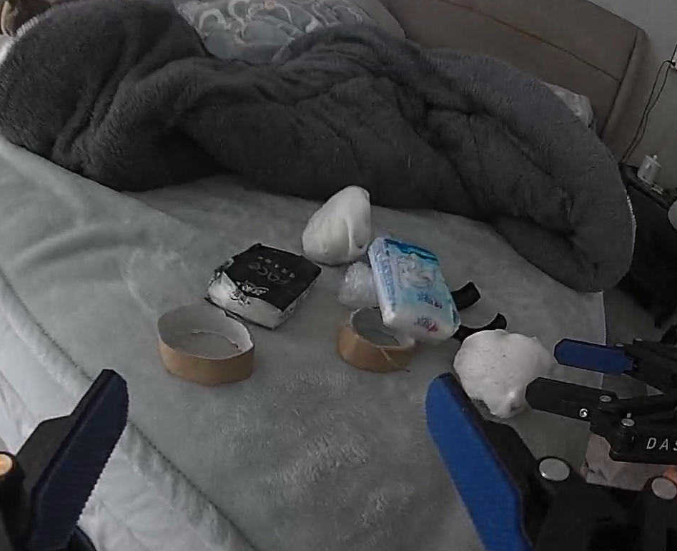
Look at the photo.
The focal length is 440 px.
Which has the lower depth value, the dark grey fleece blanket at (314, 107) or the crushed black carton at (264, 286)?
The closer one is the crushed black carton.
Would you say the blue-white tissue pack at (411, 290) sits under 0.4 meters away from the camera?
Yes
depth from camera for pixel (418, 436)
Estimated at 0.241 meters.
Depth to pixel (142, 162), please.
Roughly 0.358 meters.
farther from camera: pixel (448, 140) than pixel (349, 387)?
Yes
